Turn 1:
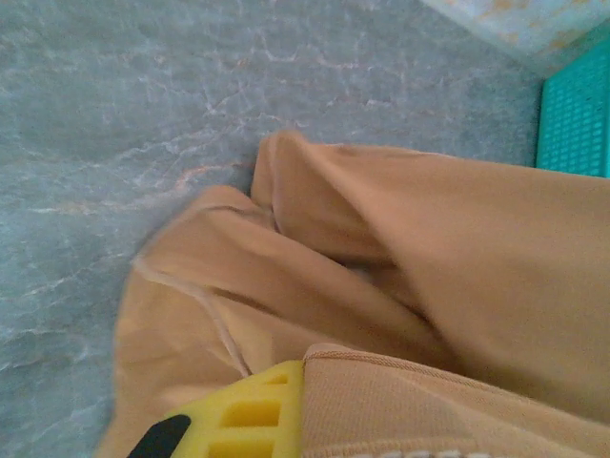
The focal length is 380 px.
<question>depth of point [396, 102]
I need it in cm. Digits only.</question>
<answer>42</answer>
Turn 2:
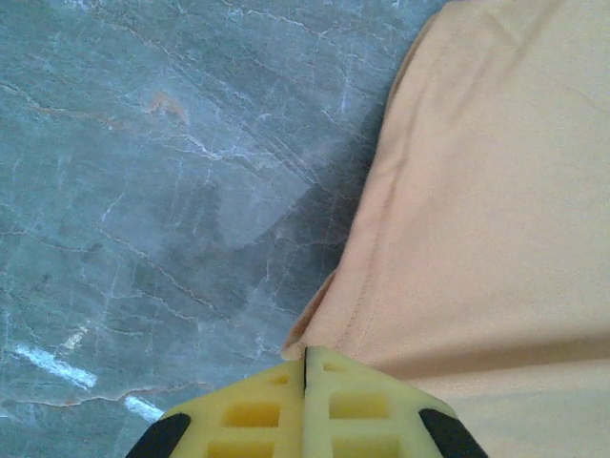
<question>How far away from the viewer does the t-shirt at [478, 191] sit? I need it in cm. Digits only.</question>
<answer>22</answer>
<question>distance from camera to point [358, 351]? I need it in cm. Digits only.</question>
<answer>19</answer>
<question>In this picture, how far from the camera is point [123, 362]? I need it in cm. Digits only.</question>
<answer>17</answer>
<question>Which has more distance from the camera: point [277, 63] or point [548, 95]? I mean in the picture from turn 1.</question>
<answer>point [548, 95]</answer>
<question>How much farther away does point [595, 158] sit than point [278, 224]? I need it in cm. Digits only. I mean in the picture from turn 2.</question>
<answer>5</answer>
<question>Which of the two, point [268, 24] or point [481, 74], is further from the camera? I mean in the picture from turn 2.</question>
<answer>point [481, 74]</answer>
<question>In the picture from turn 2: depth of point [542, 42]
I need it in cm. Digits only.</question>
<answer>23</answer>
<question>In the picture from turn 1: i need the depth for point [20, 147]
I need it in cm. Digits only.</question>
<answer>24</answer>
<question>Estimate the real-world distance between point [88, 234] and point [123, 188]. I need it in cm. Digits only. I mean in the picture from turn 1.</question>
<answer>4</answer>
